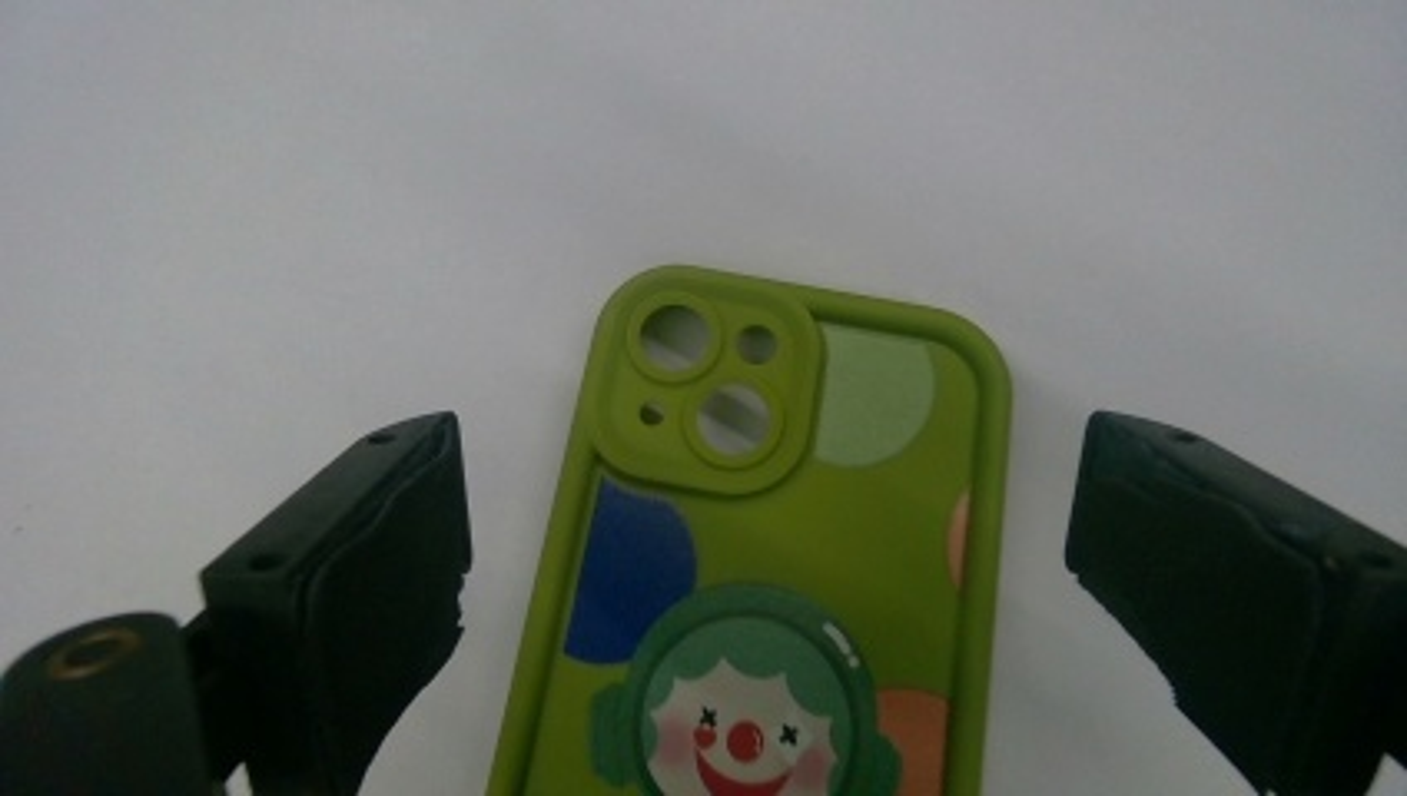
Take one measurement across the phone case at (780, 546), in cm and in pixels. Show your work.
True size ≈ 7.8 cm
Edge pixels: (551, 527), (997, 564)
Size in the image = √((997 - 551)² + (564 - 527)²) = 448 px
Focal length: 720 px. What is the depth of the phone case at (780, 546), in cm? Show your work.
Distance from the camera = focal length · true size / size in the image = 720 · 7.8 / 448 = 12.5 cm
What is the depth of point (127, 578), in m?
0.133
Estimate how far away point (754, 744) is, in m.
0.114
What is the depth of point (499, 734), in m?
0.118
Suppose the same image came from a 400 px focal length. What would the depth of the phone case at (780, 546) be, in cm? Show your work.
Distance from the camera = focal length · true size / size in the image = 400 · 7.8 / 448 = 7.0 cm
